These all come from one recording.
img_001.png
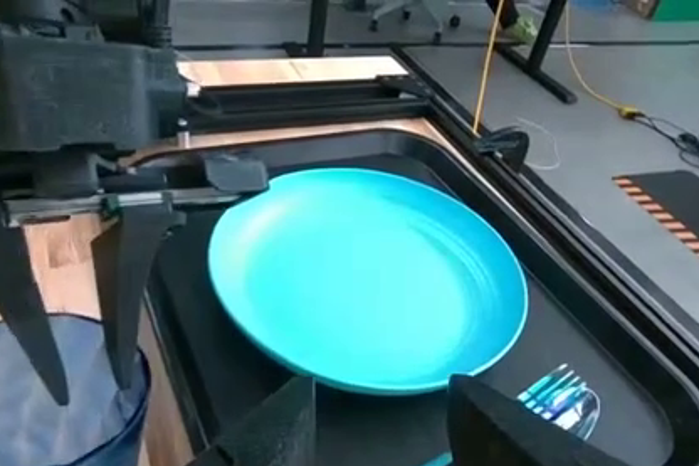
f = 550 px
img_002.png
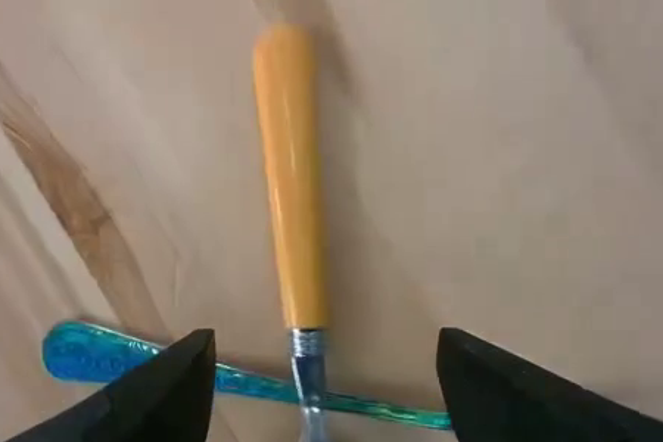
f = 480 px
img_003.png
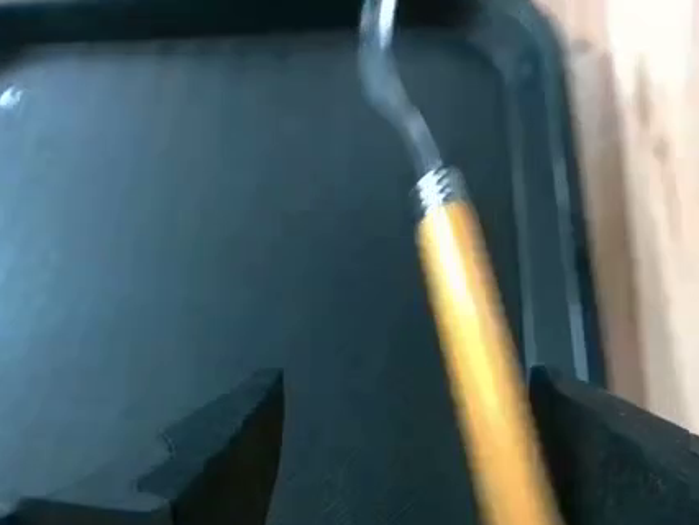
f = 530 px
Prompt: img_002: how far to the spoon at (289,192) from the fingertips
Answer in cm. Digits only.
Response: 6.2

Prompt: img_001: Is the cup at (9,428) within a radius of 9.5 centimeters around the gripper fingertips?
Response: No.

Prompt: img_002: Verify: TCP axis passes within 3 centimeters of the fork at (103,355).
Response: No.

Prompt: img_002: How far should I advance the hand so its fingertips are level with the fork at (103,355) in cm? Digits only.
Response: 4.2

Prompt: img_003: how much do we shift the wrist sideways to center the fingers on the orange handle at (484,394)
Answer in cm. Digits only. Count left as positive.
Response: -1.1

